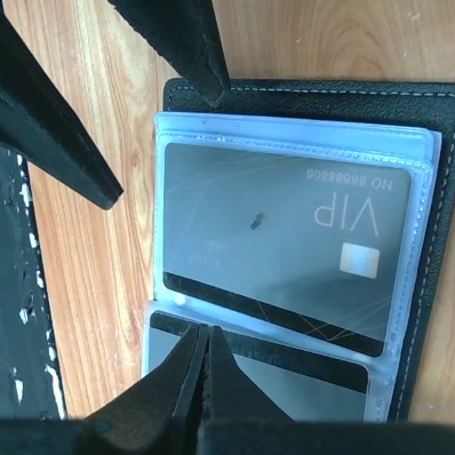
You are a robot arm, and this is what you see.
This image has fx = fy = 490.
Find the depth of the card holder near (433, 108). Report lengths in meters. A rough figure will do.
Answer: 0.13 meters
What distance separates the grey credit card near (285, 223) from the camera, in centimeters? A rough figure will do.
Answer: 15 centimeters
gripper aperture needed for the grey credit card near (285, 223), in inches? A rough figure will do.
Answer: 2 inches
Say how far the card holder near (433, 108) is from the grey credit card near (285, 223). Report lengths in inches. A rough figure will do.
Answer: 2 inches
